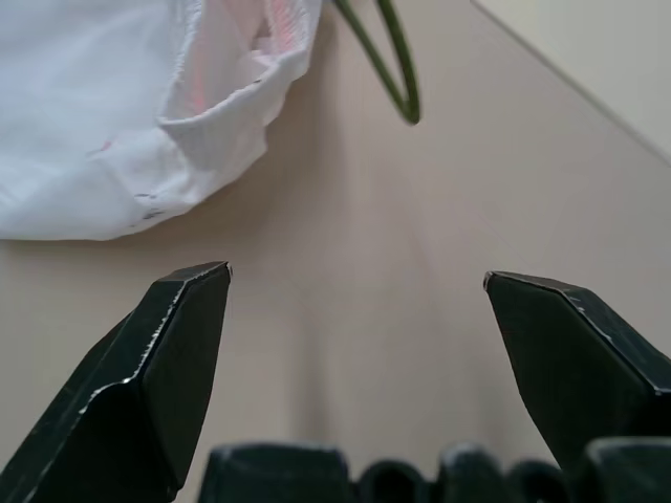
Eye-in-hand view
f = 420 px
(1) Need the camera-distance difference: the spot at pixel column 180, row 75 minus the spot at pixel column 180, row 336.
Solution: 5.9 cm
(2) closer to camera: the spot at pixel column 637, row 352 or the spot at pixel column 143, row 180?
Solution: the spot at pixel column 637, row 352
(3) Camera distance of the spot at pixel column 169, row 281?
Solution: 7.5 cm
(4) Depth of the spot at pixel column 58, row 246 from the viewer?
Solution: 20.2 cm
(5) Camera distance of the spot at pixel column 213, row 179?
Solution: 16.6 cm
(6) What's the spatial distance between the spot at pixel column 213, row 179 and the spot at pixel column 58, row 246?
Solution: 9.8 cm
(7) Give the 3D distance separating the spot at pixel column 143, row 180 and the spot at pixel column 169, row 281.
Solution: 11.3 cm
